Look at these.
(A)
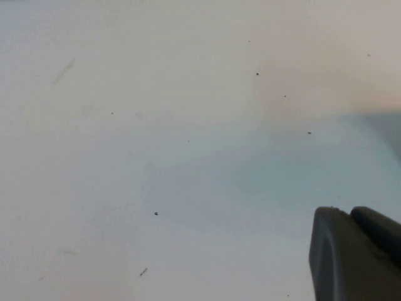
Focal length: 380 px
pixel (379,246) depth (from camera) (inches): 3
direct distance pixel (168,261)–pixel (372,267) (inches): 6
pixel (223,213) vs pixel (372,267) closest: pixel (372,267)
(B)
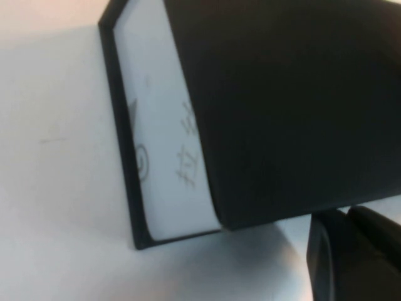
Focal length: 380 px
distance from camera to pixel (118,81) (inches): 5
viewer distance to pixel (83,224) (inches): 4
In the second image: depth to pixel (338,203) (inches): 4
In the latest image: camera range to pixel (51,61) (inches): 4
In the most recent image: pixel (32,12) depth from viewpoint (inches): 5
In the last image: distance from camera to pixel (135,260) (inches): 4
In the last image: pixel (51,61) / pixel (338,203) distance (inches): 4
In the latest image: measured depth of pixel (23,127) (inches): 4
